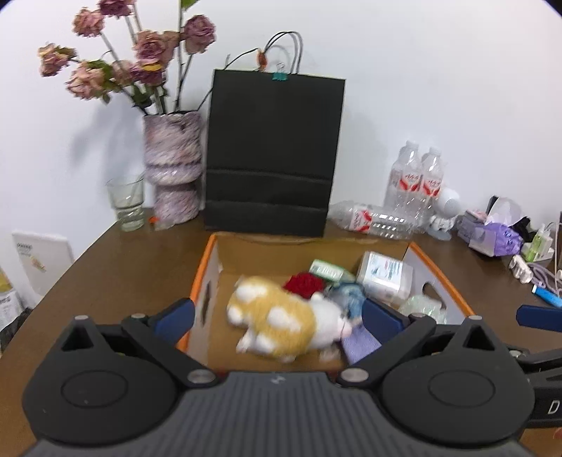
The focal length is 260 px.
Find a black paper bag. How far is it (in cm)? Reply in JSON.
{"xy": [274, 155], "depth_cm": 49.4}
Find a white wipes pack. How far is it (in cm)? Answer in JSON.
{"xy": [385, 276], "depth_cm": 36.9}
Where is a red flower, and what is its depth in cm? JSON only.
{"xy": [303, 284], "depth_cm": 36.5}
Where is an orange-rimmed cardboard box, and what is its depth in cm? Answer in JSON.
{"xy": [204, 267], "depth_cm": 31.4}
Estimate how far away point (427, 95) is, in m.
0.52
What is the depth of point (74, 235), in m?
0.71
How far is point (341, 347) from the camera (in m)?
0.29
